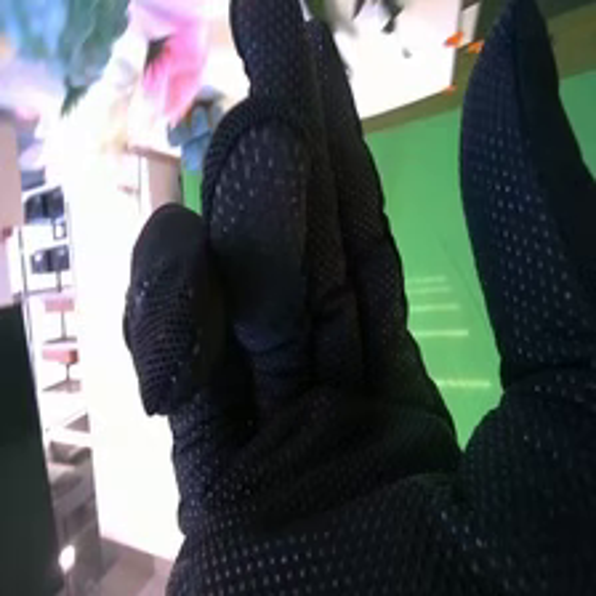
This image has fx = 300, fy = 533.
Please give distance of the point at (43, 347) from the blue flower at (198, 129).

approximately 528.2 cm

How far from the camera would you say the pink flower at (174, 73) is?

approximately 15.1 cm

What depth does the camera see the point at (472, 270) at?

approximately 65.1 cm

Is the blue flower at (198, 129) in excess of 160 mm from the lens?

yes

